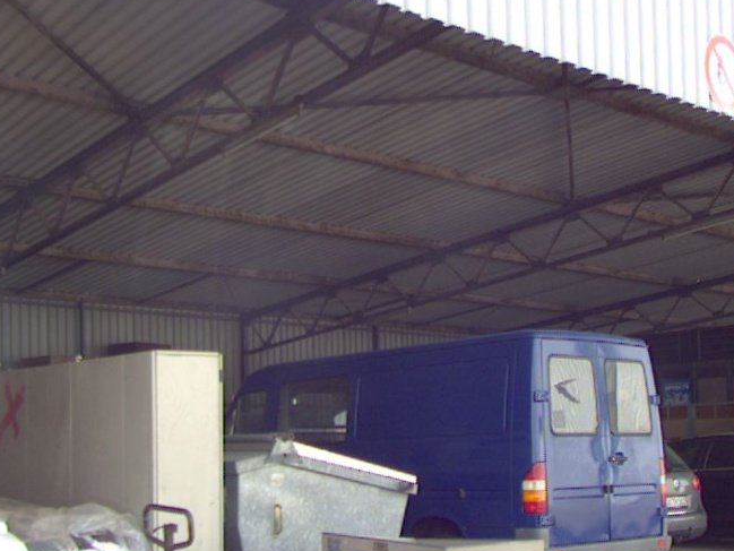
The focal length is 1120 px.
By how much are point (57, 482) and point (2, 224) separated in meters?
9.25

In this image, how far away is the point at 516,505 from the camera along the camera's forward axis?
8931 millimetres

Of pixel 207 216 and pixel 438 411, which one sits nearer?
pixel 438 411

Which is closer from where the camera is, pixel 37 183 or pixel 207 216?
pixel 37 183

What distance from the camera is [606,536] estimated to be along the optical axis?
925 cm

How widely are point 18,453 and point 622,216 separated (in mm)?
12981

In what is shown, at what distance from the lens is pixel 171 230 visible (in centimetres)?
1735

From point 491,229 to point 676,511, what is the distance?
7192mm

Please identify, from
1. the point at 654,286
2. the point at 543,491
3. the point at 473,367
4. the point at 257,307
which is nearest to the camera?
the point at 543,491

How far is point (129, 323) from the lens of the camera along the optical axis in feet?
71.0

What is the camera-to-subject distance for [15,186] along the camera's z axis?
14255mm

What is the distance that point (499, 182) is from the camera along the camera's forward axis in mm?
16290

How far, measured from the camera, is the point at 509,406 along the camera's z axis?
9130mm

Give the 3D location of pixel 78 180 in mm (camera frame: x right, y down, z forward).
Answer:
(-3761, -1183, 14654)

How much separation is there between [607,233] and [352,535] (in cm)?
1088

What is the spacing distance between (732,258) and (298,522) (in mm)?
17609

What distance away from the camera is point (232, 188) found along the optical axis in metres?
15.7

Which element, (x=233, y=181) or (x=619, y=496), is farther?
(x=233, y=181)

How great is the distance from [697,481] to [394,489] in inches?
223

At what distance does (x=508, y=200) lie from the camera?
57.8ft

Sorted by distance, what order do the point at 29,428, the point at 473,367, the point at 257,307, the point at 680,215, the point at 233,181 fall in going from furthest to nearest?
the point at 257,307 > the point at 680,215 > the point at 233,181 > the point at 473,367 > the point at 29,428

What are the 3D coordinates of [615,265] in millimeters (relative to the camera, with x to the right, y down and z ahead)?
(4906, -154, 22748)

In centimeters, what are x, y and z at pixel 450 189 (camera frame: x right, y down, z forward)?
(120, -118, 1671)
